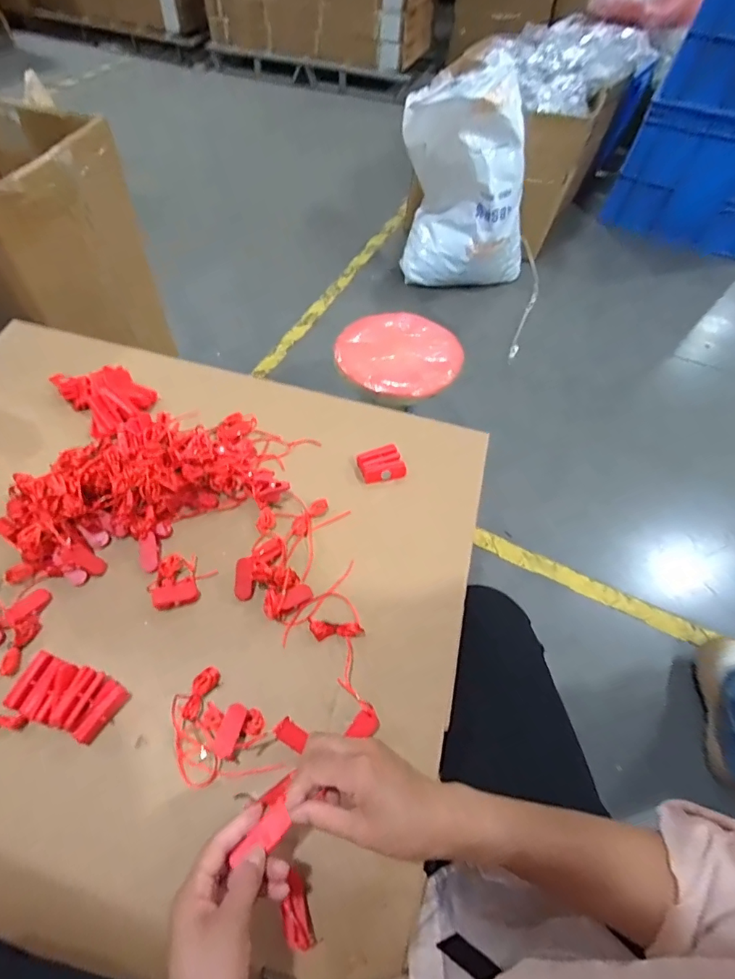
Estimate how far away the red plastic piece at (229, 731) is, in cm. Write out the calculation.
Edge pixels: (239, 703), (219, 759)
Real size: about 5.9 cm
Size in the image = sqrt((239 - 219)^2 + (759 - 703)^2) = 59 px
Focal length: about 470 px
Depth = focal length * real size / size in the image = 470 * 5.9 / 59 = 47.0 cm
